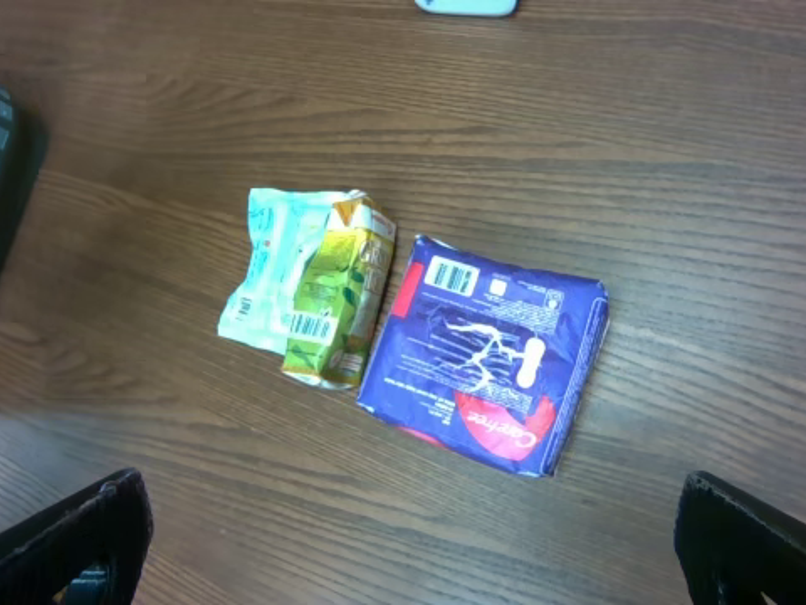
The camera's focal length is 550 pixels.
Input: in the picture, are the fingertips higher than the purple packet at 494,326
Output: no
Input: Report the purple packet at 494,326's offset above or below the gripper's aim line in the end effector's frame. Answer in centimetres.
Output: down: 7.9cm
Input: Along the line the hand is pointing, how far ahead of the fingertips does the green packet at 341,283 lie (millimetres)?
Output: 275mm
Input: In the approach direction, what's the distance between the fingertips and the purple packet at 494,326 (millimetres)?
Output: 220mm
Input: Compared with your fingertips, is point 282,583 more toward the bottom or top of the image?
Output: bottom
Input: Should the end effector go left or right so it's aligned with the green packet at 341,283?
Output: left
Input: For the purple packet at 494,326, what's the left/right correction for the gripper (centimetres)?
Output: right: 4.9cm
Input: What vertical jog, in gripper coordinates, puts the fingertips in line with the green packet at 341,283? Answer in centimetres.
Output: down: 7.5cm
